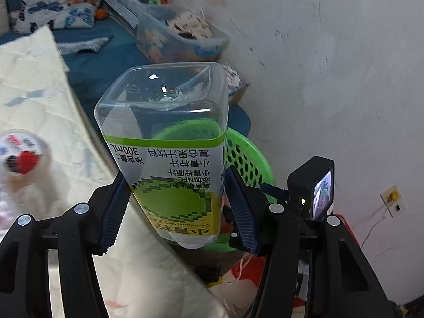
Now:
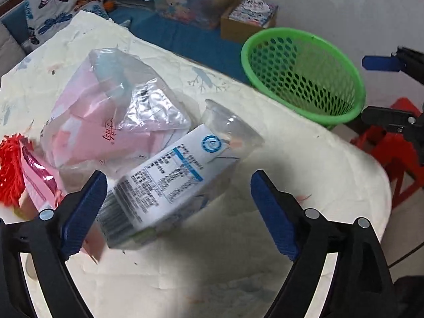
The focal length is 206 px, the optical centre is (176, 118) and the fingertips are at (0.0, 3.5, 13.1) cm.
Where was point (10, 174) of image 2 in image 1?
out of view
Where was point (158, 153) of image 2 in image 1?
[0, 229]
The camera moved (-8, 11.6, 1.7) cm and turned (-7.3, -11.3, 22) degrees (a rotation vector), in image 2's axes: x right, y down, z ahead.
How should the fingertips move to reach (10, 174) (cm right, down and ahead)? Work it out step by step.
Match in image 1: out of view, so can't triangulate
Depth by eye ≈ 17.1 cm
Right of the camera ≈ -19.0 cm
Down from the camera ≈ 6.4 cm
From the fingertips = (right, down, depth) − fingertips = (-19.0, 6.4, 17.1) − (0.0, 3.5, 13.1) = (-19.0, 2.9, 4.0) cm
Between the fingers? no
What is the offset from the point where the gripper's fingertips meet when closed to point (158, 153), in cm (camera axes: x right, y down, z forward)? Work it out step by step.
Match in image 1: (0, 229)
Lens distortion: too large to triangulate
Depth by eye ≈ 14.7 cm
Right of the camera = (x − centre x) × depth / focal length = (158 − 176) × 14.7 / 206 = -1.3 cm
Down from the camera = (y − centre y) × depth / focal length = (153 − 118) × 14.7 / 206 = 2.5 cm
From the fingertips = (right, down, depth) − fingertips = (-1.3, 2.5, 14.7) − (0.0, 3.5, 13.1) = (-1.3, -1.0, 1.6) cm
Between the fingers? no
